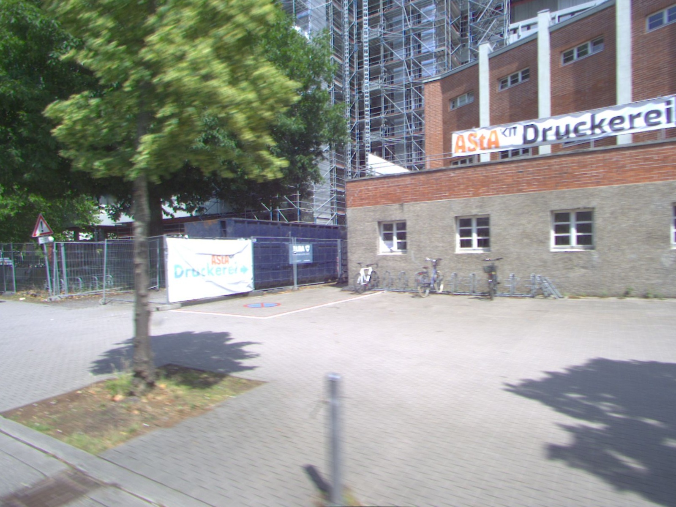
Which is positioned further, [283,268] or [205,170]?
[283,268]

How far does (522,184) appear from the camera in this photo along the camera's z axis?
12.4m

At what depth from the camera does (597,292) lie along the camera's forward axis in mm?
11332

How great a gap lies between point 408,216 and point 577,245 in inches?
214

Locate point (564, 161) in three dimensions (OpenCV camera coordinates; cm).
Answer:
(667, -260, 1182)

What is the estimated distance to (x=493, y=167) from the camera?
42.5ft

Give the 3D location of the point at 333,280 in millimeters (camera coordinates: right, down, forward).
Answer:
(-202, 1280, 20686)

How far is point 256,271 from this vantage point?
51.3 ft

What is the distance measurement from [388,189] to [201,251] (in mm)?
6703

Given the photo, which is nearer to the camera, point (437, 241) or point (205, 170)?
point (205, 170)

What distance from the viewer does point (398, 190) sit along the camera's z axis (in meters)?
14.8

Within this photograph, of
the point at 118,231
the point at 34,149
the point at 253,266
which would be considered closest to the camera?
the point at 253,266

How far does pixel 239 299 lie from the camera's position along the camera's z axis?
1368 centimetres

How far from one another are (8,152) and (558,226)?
731 inches

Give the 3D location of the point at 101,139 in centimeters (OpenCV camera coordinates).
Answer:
(-233, -108, 428)

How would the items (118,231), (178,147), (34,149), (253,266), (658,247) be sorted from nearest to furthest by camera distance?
(178,147)
(658,247)
(253,266)
(34,149)
(118,231)

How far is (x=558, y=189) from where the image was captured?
39.0 feet

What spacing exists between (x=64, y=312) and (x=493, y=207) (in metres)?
12.8

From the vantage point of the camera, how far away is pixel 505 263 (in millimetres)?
12753

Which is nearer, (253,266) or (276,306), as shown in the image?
(276,306)

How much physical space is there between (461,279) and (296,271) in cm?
645

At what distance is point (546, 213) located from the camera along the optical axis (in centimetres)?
1206

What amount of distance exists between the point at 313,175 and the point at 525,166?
15.5m
